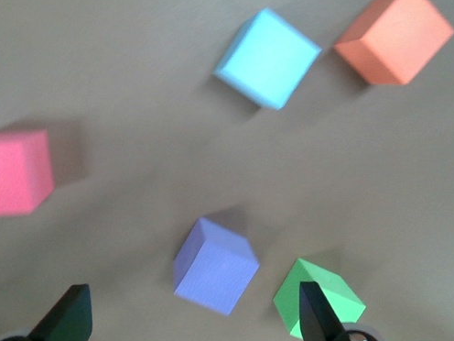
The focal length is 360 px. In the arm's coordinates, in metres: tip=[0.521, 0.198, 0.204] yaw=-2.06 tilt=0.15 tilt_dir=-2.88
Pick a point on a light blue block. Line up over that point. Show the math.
Light blue block: pixel (268, 57)
Going straight down, the gripper lands at: (186, 173)
Error right in the picture ~ 0.070 m
Error up in the picture ~ 0.112 m
Picture right, in the arm's axes = (cos(yaw), sin(yaw)) = (cos(-2.06), sin(-2.06)) = (-0.470, -0.883)
Picture up, in the arm's axes = (-sin(yaw), cos(yaw)) = (0.883, -0.470)
Move = error right * picture right + error up * picture up = 0.070 * (-0.470, -0.883) + 0.112 * (0.883, -0.470) = (0.066, -0.114) m
Goal = tip + move = (0.521, 0.198) + (0.066, -0.114) = (0.587, 0.084) m
Length of the move = sqrt(0.066**2 + (-0.114)**2) = 0.132 m
Lined up before moving (within 0.02 m)? 0.132 >= 0.02, so no
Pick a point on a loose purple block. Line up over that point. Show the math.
Loose purple block: pixel (214, 267)
Going straight down, the gripper lands at: (186, 173)
Error right in the picture ~ 0.023 m
Error up in the picture ~ -0.076 m
Picture right, in the arm's axes = (cos(yaw), sin(yaw)) = (cos(-2.06), sin(-2.06)) = (-0.470, -0.883)
Picture up, in the arm's axes = (-sin(yaw), cos(yaw)) = (0.883, -0.470)
Move = error right * picture right + error up * picture up = 0.023 * (-0.470, -0.883) + (-0.076) * (0.883, -0.470) = (-0.078, 0.015) m
Goal = tip + move = (0.521, 0.198) + (-0.078, 0.015) = (0.443, 0.213) m
Length of the move = sqrt((-0.078)**2 + 0.015**2) = 0.079 m
Lined up before moving (within 0.02 m)? 0.079 >= 0.02, so no
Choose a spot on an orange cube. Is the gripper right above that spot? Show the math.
Orange cube: pixel (394, 35)
Going straight down, the gripper lands at: (186, 173)
Error right in the picture ~ 0.183 m
Error up in the picture ~ 0.131 m
Picture right, in the arm's axes = (cos(yaw), sin(yaw)) = (cos(-2.06), sin(-2.06)) = (-0.470, -0.883)
Picture up, in the arm's axes = (-sin(yaw), cos(yaw)) = (0.883, -0.470)
Move = error right * picture right + error up * picture up = 0.183 * (-0.470, -0.883) + 0.131 * (0.883, -0.470) = (0.030, -0.223) m
Goal = tip + move = (0.521, 0.198) + (0.030, -0.223) = (0.551, -0.025) m
Length of the move = sqrt(0.030**2 + (-0.223)**2) = 0.225 m
Lined up (within 0.02 m)? 0.225 >= 0.02, so no
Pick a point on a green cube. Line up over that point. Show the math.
Green cube: pixel (289, 299)
Going straight down, the gripper lands at: (186, 173)
Error right in the picture ~ 0.109 m
Error up in the picture ~ -0.140 m
Picture right, in the arm's axes = (cos(yaw), sin(yaw)) = (cos(-2.06), sin(-2.06)) = (-0.470, -0.883)
Picture up, in the arm's axes = (-sin(yaw), cos(yaw)) = (0.883, -0.470)
Move = error right * picture right + error up * picture up = 0.109 * (-0.470, -0.883) + (-0.140) * (0.883, -0.470) = (-0.175, -0.030) m
Goal = tip + move = (0.521, 0.198) + (-0.175, -0.030) = (0.346, 0.168) m
Length of the move = sqrt((-0.175)**2 + (-0.030)**2) = 0.178 m
Lined up before moving (within 0.02 m)? 0.178 >= 0.02, so no
